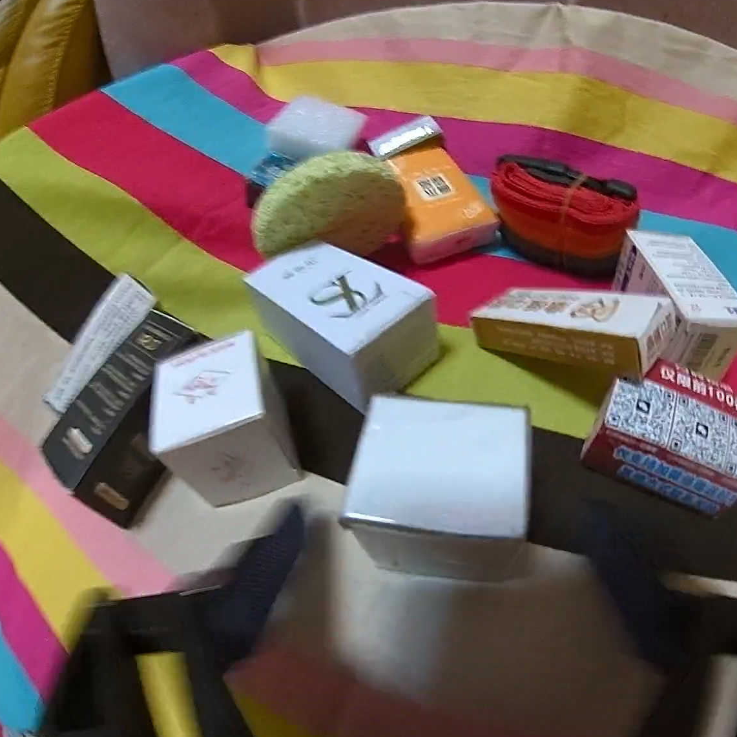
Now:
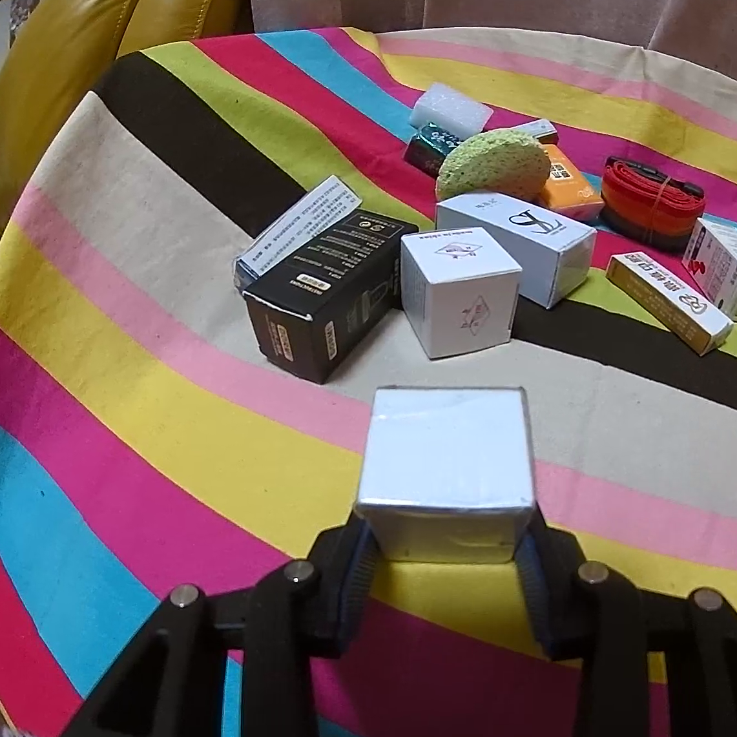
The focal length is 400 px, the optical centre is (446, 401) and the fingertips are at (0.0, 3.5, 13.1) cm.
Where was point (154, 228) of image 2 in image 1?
[3, 352]
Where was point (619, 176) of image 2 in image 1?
[508, 186]
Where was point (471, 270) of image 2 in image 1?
[202, 425]
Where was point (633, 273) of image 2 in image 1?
[510, 334]
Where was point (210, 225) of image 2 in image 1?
[45, 342]
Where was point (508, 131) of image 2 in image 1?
[324, 161]
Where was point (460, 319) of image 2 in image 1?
[216, 476]
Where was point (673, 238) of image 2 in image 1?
[595, 260]
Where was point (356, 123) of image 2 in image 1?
[195, 175]
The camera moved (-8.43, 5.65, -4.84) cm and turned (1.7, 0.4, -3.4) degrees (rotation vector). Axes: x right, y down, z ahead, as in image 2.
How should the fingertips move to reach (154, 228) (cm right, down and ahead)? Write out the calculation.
Match in image 1: (3, 352)
Lens distortion: too large to triangulate
Depth ≈ 15.7 cm
Right of the camera ≈ -15.7 cm
Down from the camera ≈ -9.3 cm
From the fingertips = (right, down, depth) - fingertips = (-15.7, -9.3, 15.7) - (0.0, 3.5, 13.1) = (-15.7, -12.8, 2.6) cm
If I closed now, would that point be between the fingertips? no
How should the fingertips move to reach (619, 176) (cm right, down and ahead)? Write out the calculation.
Match in image 1: (508, 186)
Lens distortion: too large to triangulate
Depth ≈ 22.5 cm
Right of the camera ≈ 11.9 cm
Down from the camera ≈ -15.5 cm
From the fingertips = (right, down, depth) - fingertips = (11.9, -15.5, 22.5) - (0.0, 3.5, 13.1) = (11.9, -19.0, 9.4) cm
If I closed now, would that point be between the fingertips? no
